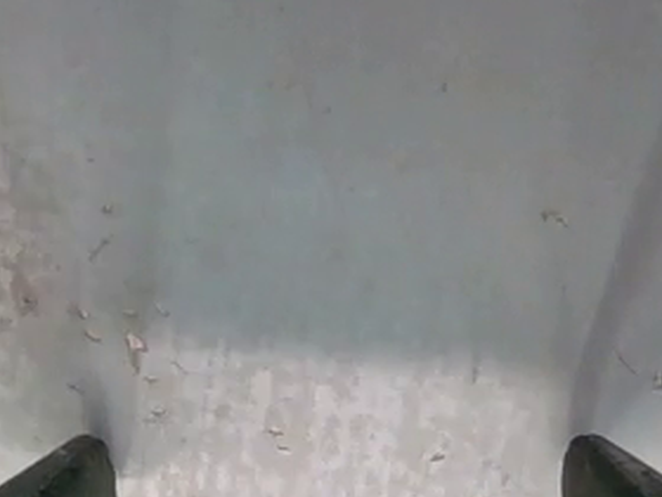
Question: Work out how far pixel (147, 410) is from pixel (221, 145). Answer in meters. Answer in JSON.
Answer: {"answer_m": 0.042}

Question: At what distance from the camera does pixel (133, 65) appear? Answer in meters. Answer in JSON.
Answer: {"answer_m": 0.124}

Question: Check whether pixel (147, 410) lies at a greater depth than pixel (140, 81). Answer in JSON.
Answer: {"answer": true}

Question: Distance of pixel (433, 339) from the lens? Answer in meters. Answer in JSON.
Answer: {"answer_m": 0.142}

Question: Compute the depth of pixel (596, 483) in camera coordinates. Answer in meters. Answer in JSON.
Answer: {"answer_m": 0.129}

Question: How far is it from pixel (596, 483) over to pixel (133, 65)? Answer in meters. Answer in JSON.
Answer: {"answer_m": 0.078}

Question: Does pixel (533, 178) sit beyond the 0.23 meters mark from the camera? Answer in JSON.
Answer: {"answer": false}

